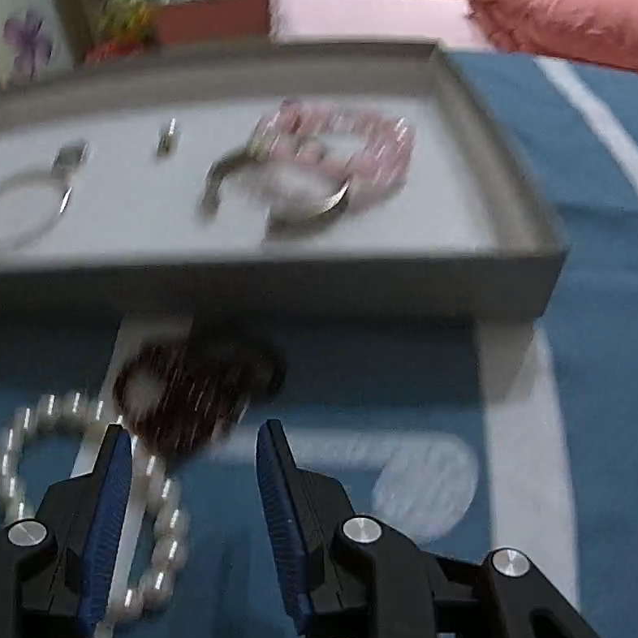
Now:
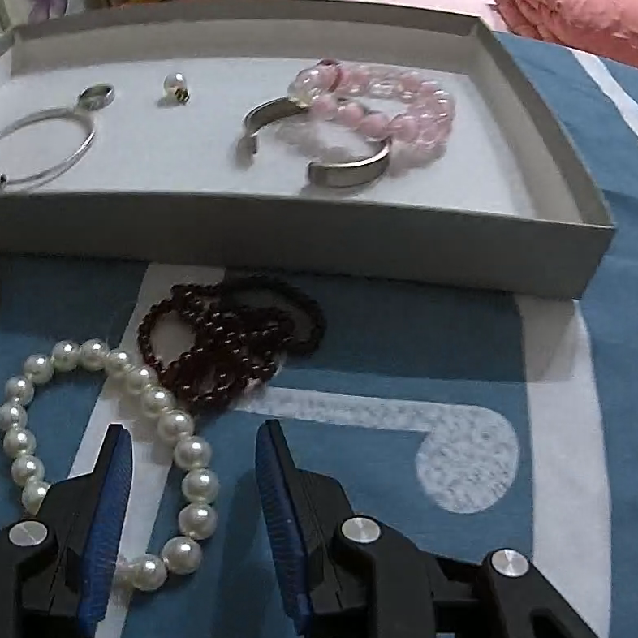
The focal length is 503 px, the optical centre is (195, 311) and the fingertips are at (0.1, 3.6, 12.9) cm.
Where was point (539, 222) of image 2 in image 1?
[492, 250]
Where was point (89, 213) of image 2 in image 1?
[67, 274]
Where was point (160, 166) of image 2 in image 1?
[132, 223]
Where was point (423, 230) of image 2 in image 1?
[380, 268]
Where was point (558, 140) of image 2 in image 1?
[510, 165]
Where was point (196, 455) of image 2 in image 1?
[166, 500]
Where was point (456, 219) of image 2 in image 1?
[411, 255]
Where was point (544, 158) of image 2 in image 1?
[499, 183]
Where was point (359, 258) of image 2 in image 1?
[315, 302]
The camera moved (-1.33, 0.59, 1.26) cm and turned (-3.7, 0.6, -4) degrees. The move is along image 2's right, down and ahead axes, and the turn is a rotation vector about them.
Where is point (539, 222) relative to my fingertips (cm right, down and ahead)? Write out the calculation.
Same point in image 1: (492, 250)
Lens distortion: too large to triangulate
Depth ~ 12.1 cm
Right of the camera ~ 10.1 cm
Down from the camera ~ -2.6 cm
Offset = (right, down, depth) - fingertips = (10.1, -2.6, 12.1) - (0.1, 3.6, 12.9) = (10.0, -6.2, -0.8) cm
Would closing now pinch that exact spot? no
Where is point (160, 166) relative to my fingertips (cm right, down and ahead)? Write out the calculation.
Same point in image 1: (132, 223)
Lens distortion: small
With the camera's turn undone = (132, 223) rotated by (3.7, -0.6, 4) degrees = (133, 185)
Disparity in x = 133 - 160 = -27 px
Pixels from centre = 133 - 195 = -62 px
Depth = (focal length * move right - pixels from centre * move ahead) / disparity = (503 * (-1.33) - (-62) * 1.26) / (-27) = (-668.99 - (-78.12)) / (-27) = -590.87 / (-27) = 21.9 cm
Right of the camera ~ -1.6 cm
Down from the camera ~ -6.5 cm
Offset = (right, down, depth) - fingertips = (-1.6, -6.5, 21.9) - (0.1, 3.6, 12.9) = (-1.7, -10.1, 9.0) cm
Would closing now pinch that exact spot? no
